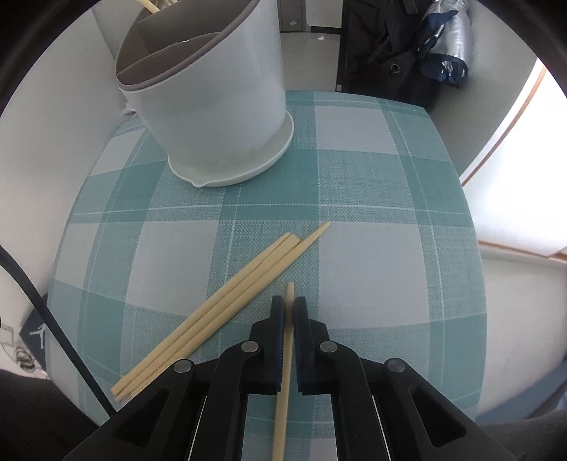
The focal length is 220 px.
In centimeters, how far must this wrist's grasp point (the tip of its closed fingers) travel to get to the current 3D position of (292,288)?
1.3

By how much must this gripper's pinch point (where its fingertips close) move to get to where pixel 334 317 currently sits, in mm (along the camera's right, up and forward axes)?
(27, -9, 1)

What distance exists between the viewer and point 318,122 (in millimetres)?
197

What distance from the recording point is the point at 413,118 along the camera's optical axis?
198 millimetres

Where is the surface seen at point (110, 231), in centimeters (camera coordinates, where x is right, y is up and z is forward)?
(-17.9, 1.5, 16.4)

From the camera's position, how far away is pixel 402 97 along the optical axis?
0.29 metres

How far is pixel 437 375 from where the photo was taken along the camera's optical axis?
0.354 ft

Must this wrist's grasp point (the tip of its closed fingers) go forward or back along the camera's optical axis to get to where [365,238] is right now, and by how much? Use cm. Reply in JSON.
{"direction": "forward", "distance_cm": 2.0}

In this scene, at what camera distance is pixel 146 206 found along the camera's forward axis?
0.17 m

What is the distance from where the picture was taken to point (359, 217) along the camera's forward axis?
0.15 metres

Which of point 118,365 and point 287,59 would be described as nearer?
point 118,365

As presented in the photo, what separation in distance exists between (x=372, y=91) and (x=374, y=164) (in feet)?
0.82

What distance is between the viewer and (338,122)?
19.7 centimetres

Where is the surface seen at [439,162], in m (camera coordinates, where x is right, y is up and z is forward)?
(0.153, 0.085, 0.172)

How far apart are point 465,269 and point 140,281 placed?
261mm

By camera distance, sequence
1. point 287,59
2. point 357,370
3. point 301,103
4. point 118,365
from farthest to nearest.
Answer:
1. point 287,59
2. point 301,103
3. point 118,365
4. point 357,370

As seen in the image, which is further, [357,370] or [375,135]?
[375,135]

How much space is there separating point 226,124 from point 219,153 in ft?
0.08

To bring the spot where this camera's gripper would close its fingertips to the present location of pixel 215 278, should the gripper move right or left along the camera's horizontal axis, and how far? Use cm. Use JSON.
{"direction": "left", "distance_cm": 5.2}

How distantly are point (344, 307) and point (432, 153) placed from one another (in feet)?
0.60

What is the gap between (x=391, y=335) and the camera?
123 mm

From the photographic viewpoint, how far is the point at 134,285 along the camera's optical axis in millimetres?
144

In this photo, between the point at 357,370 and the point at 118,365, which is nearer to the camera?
the point at 357,370

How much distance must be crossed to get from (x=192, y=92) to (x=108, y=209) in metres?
0.18

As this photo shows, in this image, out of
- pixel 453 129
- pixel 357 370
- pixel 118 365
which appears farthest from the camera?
pixel 453 129

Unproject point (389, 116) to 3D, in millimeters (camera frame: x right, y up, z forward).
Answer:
(114, 149, 199)

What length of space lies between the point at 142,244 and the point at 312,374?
168 mm
